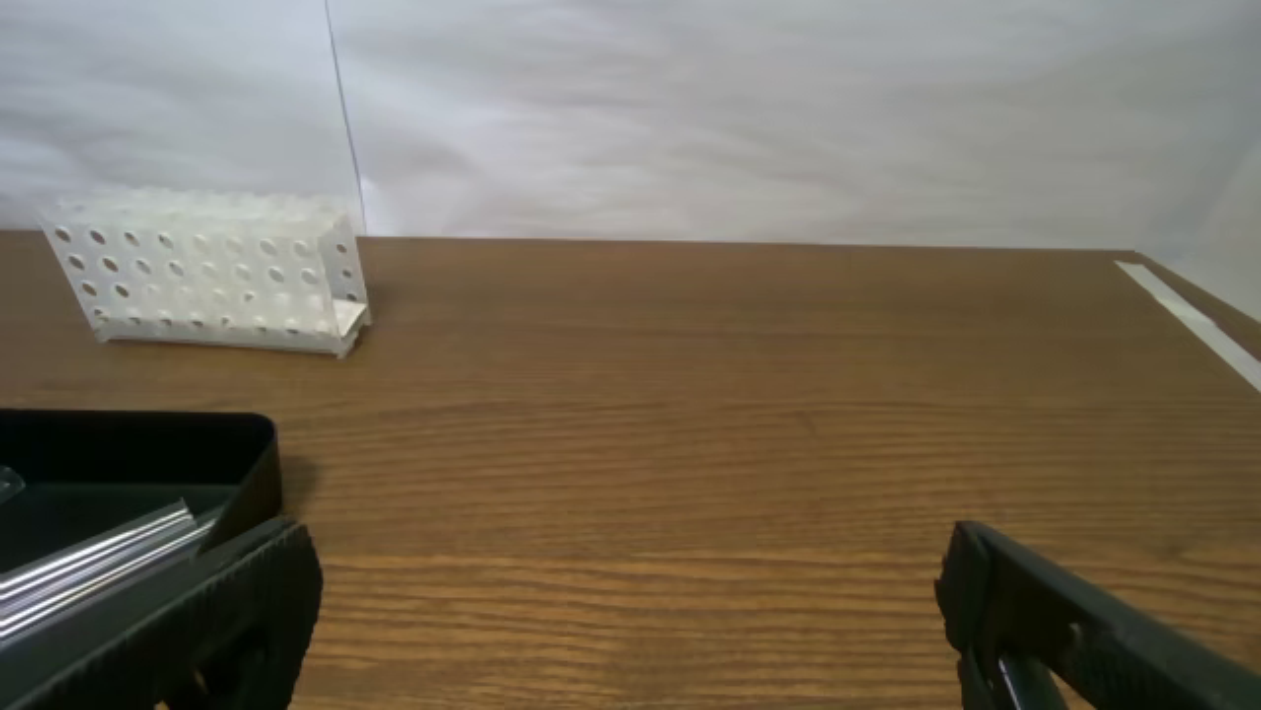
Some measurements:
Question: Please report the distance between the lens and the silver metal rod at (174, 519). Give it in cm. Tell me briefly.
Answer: Maybe 31.3 cm.

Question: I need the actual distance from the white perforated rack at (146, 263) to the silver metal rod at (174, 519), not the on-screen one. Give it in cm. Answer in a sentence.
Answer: It comes to 20.1 cm.

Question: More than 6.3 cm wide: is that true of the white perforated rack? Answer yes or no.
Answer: Yes

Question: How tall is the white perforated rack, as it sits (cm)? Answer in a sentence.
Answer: I'd say 9.4 cm.

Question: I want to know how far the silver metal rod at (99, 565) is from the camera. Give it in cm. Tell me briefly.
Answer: Approximately 29.0 cm.

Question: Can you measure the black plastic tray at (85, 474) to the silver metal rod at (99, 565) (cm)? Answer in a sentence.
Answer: It's about 7.0 cm.

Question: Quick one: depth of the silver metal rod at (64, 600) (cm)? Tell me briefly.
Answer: 27.7 cm, roughly.

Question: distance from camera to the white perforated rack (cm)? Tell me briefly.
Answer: Maybe 42.0 cm.

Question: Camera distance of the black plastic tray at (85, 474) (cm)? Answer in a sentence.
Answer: It's 33.4 cm away.

